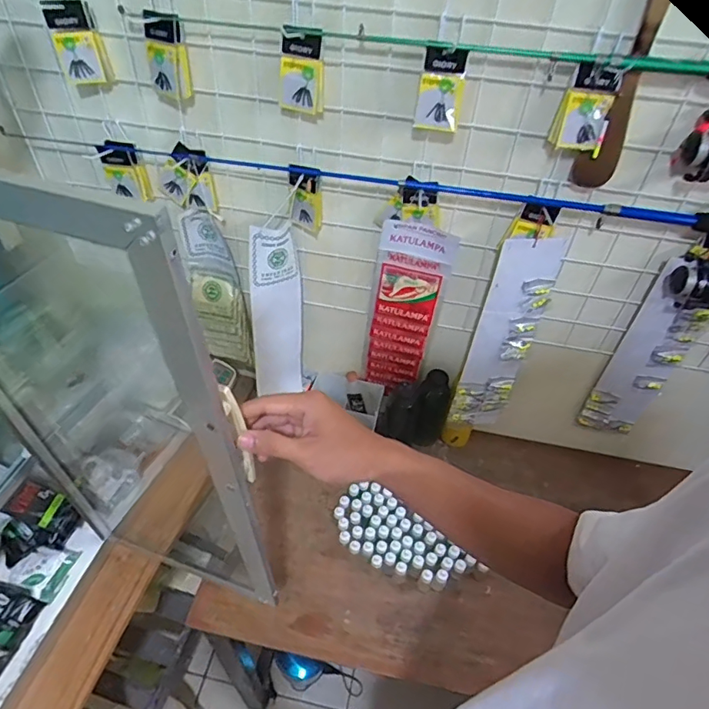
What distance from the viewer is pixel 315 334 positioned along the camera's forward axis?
3.235ft

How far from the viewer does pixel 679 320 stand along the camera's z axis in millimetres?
753

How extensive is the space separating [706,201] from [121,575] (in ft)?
3.18

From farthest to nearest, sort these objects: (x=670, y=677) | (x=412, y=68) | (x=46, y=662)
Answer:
(x=46, y=662) > (x=412, y=68) > (x=670, y=677)

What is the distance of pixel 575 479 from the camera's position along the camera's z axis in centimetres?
103.3

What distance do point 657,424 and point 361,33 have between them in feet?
2.67

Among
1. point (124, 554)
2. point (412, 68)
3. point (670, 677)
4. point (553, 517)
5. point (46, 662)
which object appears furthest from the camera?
point (124, 554)

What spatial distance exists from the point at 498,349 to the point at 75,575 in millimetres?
727

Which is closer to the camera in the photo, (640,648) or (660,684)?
(660,684)

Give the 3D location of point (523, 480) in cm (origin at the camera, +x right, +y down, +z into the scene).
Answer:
(33.6, 25.0, 102.5)

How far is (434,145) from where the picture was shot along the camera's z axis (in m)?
0.69

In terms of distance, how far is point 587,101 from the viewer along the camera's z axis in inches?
22.80

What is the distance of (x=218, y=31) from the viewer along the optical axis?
64.0cm

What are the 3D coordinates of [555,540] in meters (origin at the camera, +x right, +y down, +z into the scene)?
(0.194, 0.179, 0.496)

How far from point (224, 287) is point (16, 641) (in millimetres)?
586

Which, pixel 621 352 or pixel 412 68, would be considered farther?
pixel 621 352

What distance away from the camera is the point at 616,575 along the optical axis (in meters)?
0.36

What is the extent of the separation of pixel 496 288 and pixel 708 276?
26.9 centimetres

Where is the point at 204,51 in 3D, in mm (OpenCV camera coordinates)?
(-194, -391, 665)

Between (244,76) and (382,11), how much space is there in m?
0.20

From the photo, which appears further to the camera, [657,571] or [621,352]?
[621,352]

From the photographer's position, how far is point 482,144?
66.9 cm

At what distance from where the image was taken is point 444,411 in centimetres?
100.9
